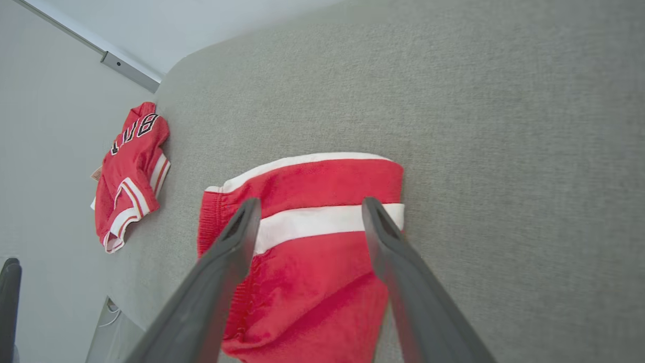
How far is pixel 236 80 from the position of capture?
1.125 ft

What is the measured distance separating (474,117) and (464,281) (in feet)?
0.355

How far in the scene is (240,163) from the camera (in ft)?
0.909

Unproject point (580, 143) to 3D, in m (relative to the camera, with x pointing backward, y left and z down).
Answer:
(-0.143, -0.148, -0.022)

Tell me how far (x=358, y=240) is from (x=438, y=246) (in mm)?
51

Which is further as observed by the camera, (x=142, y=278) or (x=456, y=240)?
(x=142, y=278)

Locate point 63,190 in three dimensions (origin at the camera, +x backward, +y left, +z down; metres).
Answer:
(-0.738, 0.790, 0.028)

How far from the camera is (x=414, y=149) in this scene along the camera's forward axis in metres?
0.188

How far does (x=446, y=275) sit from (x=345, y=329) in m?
0.070

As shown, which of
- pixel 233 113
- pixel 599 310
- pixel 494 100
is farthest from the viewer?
pixel 233 113

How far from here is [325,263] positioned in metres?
0.168

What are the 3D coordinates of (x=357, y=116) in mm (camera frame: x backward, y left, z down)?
(-221, -30, -56)

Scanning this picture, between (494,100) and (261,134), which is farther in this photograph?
(261,134)

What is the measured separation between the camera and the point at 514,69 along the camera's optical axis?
17.3 centimetres

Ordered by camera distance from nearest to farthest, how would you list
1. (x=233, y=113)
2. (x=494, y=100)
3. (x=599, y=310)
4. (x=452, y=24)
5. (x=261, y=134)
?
1. (x=599, y=310)
2. (x=494, y=100)
3. (x=452, y=24)
4. (x=261, y=134)
5. (x=233, y=113)

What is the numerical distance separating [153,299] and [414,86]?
1.254 feet

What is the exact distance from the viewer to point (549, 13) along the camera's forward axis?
0.576ft

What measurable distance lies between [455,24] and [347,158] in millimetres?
151

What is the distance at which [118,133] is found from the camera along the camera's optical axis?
2.745 feet

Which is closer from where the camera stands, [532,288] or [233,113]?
[532,288]

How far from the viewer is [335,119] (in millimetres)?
232

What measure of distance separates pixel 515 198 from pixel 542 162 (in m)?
0.026

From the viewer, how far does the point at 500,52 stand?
0.597ft
